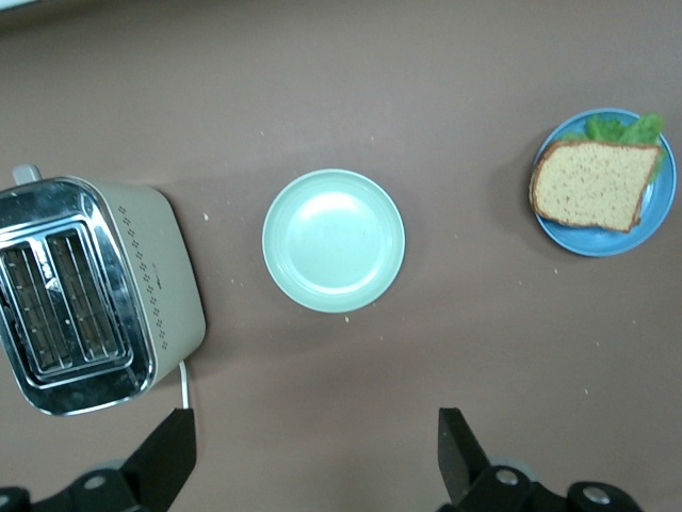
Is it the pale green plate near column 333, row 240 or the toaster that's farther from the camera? pale green plate
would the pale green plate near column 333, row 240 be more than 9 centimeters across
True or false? True.
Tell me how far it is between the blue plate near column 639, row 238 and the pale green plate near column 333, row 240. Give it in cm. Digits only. 43.0
